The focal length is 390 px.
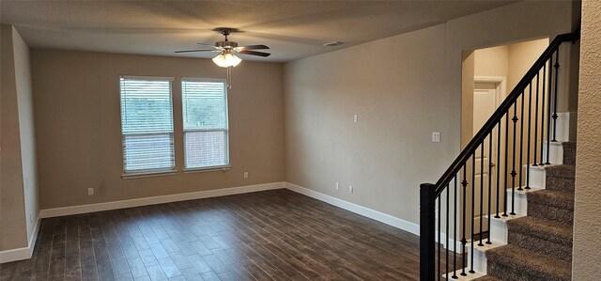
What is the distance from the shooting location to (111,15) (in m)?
3.88

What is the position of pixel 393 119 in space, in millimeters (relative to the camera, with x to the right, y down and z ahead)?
(1259, -278, 5266)

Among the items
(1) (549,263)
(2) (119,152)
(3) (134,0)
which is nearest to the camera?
(1) (549,263)

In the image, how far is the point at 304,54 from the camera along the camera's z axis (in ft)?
22.0

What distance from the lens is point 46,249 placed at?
4609 millimetres

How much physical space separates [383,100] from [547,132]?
237cm

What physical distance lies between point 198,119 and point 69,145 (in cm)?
211

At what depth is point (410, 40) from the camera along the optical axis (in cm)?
493

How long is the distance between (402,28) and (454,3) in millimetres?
1097

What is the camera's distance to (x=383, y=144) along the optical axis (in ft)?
18.0

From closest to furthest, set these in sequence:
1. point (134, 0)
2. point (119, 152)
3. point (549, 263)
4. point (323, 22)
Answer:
point (549, 263), point (134, 0), point (323, 22), point (119, 152)

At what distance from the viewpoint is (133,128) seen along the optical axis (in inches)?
262

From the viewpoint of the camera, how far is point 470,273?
3008 millimetres

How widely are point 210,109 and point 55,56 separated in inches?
101

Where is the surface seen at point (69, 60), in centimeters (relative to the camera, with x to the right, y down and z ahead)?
(-360, -124, 609)

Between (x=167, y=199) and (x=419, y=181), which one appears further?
(x=167, y=199)

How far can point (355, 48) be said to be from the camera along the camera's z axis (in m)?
5.90

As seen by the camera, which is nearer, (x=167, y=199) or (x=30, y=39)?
(x=30, y=39)

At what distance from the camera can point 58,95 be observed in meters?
6.04

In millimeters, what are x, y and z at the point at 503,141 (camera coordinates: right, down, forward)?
(2731, 13, 5250)

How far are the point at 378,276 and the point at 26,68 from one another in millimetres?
5212

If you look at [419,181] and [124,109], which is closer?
[419,181]

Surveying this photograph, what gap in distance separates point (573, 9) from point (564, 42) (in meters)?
0.28
